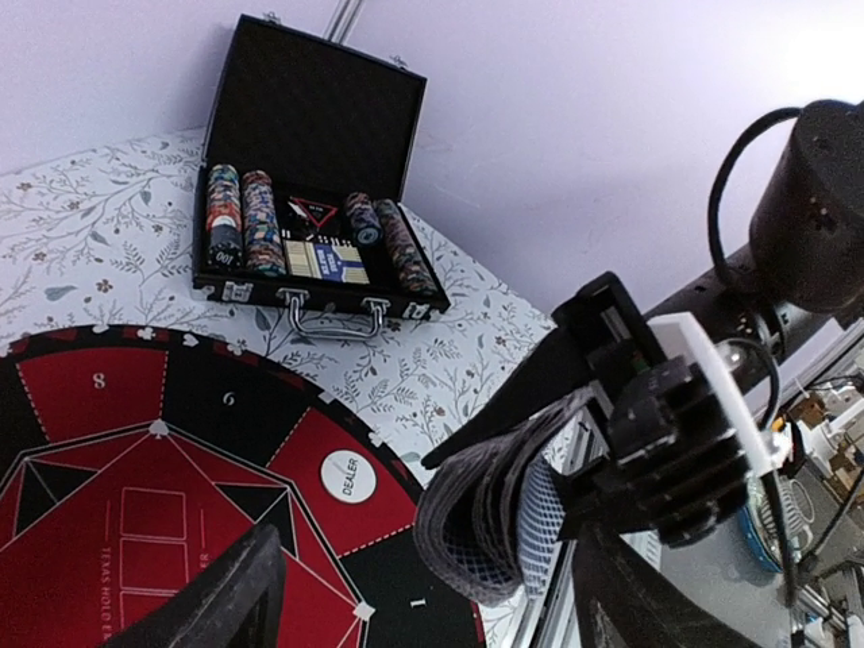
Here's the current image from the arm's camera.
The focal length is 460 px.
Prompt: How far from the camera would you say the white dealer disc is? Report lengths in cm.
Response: Estimated at 35.6 cm.

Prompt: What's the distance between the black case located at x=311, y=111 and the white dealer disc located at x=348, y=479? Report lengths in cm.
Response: About 47.0 cm, straight-line.

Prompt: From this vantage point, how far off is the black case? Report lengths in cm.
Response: It's 56.4 cm away.

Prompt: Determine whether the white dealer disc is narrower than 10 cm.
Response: yep

